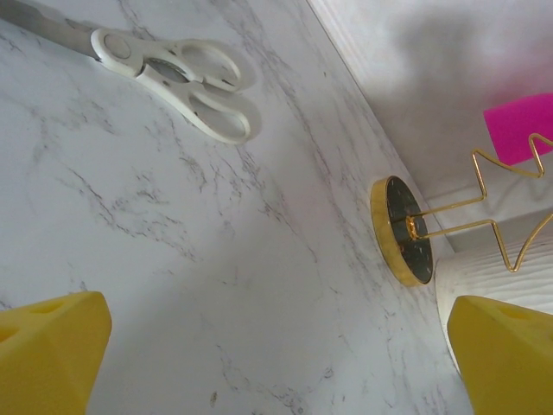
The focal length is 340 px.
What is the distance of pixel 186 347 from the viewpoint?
183 mm

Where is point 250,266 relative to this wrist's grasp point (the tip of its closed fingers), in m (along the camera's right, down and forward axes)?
(-0.019, 0.013, 0.142)

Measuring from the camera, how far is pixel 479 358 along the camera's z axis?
8.3cm

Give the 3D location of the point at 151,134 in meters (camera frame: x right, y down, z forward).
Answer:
(-0.076, -0.044, 0.207)

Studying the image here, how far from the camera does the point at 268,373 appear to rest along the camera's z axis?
221 mm

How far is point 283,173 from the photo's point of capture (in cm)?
30.5

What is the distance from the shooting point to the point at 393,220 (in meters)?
0.422

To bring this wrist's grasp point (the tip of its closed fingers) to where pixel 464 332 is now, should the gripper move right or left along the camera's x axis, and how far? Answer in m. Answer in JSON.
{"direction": "right", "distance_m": 0.049}

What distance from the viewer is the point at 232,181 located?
0.250 m

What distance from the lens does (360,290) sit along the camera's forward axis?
348mm

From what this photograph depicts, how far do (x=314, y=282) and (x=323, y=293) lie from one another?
15 millimetres

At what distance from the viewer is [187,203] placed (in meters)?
0.213

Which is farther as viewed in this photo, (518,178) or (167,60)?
(518,178)

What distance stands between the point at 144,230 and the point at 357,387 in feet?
0.756

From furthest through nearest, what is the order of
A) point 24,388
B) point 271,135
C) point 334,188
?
point 334,188 → point 271,135 → point 24,388

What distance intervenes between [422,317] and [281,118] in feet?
1.081

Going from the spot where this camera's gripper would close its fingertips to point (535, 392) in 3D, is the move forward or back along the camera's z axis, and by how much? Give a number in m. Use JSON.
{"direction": "back", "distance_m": 0.029}

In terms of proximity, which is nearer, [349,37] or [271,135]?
[271,135]

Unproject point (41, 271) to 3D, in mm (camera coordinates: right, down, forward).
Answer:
(-100, 28, 142)

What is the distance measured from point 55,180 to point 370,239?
12.99 inches

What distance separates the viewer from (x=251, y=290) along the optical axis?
0.762 feet

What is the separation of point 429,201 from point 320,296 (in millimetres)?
454

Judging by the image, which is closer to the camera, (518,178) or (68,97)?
(68,97)

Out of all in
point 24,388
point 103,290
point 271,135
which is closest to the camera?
point 24,388

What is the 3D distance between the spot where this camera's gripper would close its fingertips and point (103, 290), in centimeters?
10.5

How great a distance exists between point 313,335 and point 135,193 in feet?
0.570

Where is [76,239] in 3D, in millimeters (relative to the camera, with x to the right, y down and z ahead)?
(-93, 16, 157)
